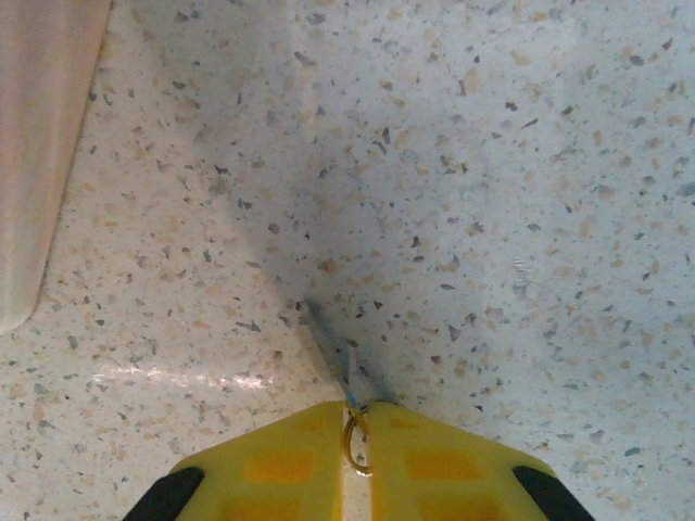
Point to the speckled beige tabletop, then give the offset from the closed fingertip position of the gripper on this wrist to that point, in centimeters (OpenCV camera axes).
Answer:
[521,164], offset (3.3, -5.4, -1.0)

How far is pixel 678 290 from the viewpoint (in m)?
0.09

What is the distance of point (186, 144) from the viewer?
0.09 metres

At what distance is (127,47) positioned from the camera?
8.2 cm

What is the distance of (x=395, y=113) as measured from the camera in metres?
0.08

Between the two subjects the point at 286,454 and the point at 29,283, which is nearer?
the point at 286,454

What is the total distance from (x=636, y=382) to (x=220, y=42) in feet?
0.37

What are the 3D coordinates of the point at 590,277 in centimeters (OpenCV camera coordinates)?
(5.0, 0.3, 8.7)

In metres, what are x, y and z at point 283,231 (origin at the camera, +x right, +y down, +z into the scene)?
(-0.014, -0.007, 0.089)

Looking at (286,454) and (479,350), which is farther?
(479,350)

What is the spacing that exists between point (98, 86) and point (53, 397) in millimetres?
73

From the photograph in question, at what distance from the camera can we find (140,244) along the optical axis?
9.1 centimetres

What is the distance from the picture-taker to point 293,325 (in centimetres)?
9.3

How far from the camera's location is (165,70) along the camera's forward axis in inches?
3.27

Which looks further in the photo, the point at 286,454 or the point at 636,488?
the point at 636,488

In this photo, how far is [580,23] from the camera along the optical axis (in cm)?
7.7

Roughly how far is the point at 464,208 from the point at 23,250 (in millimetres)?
95
